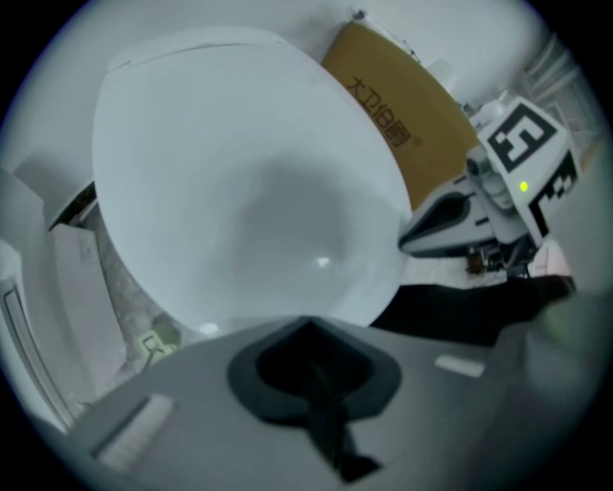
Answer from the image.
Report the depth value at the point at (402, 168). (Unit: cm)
43.7 centimeters.
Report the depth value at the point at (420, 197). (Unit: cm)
44.3 centimeters.
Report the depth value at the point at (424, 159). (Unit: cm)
36.2 centimeters.
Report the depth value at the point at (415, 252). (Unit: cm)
14.0 centimeters.
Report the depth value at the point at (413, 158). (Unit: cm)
39.0 centimeters.
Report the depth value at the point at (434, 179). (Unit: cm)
37.2 centimeters.
